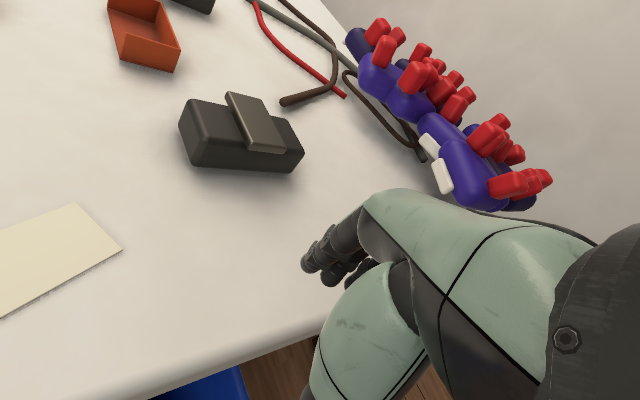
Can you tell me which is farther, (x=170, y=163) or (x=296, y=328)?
(x=170, y=163)

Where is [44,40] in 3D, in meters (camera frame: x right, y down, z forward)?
(-0.297, -0.172, 0.355)

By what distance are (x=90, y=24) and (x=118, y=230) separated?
12.35 inches

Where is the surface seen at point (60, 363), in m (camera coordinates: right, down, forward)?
(-0.156, 0.098, 0.197)

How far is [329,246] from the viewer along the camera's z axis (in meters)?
0.175

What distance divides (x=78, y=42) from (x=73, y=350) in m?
0.353

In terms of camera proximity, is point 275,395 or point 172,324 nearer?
point 172,324

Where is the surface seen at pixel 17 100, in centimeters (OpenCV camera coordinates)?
(-26.8, -8.8, 29.2)

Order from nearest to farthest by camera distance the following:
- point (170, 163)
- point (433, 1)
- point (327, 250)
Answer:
1. point (327, 250)
2. point (170, 163)
3. point (433, 1)

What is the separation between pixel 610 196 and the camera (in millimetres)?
1175

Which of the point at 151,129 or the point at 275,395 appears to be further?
the point at 275,395

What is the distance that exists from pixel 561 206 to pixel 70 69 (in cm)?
152.9

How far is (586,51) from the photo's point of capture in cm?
122.5

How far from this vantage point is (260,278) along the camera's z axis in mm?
316

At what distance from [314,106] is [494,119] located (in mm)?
448

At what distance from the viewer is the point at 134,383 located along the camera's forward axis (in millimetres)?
212

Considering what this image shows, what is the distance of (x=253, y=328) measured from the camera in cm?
28.0

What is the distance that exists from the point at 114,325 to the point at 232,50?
1.688 ft

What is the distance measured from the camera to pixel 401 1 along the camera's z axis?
1.799 metres

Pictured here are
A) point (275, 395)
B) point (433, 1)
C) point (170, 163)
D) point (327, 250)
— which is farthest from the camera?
point (433, 1)

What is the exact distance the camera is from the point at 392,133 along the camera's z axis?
29.33 inches

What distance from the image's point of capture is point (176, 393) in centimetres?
71.1

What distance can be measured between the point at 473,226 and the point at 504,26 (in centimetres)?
172.7
